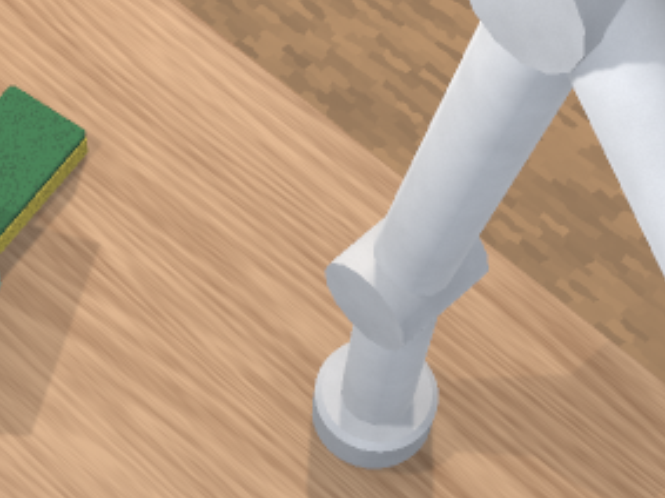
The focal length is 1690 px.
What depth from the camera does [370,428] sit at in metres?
0.934

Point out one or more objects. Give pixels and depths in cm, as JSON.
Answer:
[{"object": "sponge", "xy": [19, 160], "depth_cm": 101.0}]

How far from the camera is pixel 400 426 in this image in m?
0.936

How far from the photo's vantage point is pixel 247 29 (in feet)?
6.950

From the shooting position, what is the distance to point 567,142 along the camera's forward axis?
2073 millimetres

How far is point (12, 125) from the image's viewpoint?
1.021 m

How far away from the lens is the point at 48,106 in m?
1.030

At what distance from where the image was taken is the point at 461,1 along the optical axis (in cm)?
215.9
